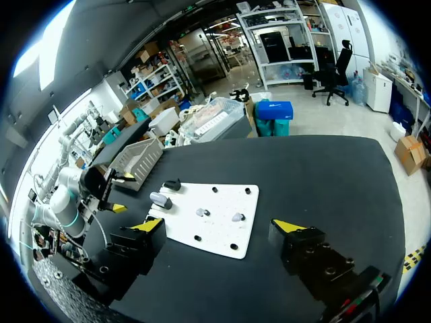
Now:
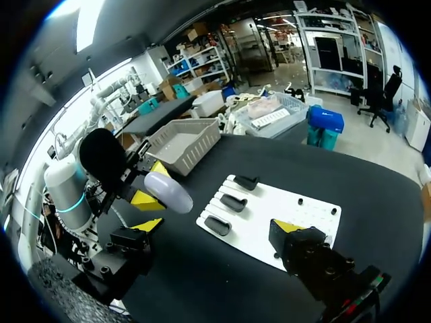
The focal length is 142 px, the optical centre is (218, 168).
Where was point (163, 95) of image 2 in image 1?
[125, 121]
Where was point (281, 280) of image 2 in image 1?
[205, 260]
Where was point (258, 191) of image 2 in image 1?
[182, 189]
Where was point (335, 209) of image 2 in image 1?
[247, 189]
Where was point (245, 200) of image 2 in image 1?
[169, 199]
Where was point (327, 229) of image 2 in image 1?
[243, 208]
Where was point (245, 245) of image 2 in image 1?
[175, 234]
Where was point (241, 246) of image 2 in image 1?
[172, 235]
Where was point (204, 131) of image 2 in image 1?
[145, 151]
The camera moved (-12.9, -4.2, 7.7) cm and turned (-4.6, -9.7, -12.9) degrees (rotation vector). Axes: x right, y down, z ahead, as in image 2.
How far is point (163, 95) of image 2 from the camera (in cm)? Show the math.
In image 1: (125, 121)
Lens distortion: too large to triangulate
Depth by eye: about 320.4 cm
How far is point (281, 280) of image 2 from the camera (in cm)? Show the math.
In image 1: (205, 260)
Lens distortion: too large to triangulate
Depth by eye: about 17.6 cm
